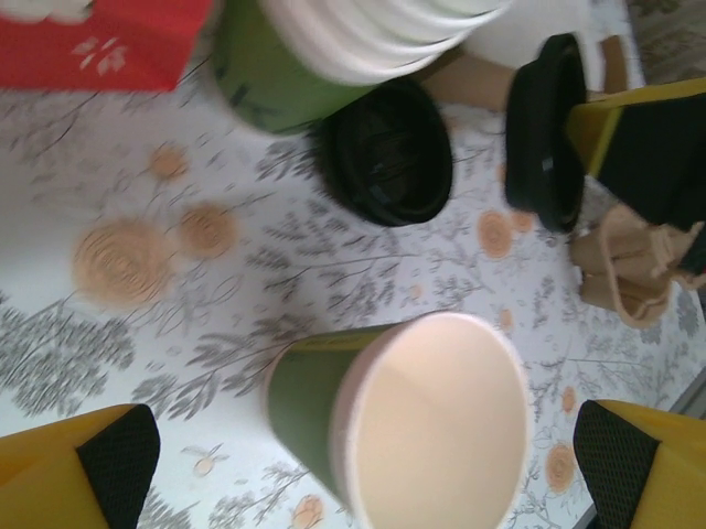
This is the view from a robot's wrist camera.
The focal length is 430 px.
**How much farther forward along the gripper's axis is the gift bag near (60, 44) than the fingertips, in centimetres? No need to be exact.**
Around 12 cm to go.

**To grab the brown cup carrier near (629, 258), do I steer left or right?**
I'm going with right.

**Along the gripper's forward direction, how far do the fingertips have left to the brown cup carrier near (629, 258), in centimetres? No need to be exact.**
31 cm in the pointing direction.

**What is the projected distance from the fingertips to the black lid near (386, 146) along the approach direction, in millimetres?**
Still 201 mm.

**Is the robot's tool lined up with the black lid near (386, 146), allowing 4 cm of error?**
yes

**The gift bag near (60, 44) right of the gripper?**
no

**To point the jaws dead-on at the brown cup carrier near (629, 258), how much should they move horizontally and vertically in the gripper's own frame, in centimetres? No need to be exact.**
Move 26 cm right and 10 cm down.

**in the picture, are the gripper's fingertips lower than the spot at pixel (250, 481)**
No.

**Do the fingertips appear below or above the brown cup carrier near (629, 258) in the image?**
In the image, the fingertips are below the brown cup carrier near (629, 258).

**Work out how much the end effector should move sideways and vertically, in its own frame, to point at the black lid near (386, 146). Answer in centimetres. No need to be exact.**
The gripper should go 2 cm right and 2 cm up.

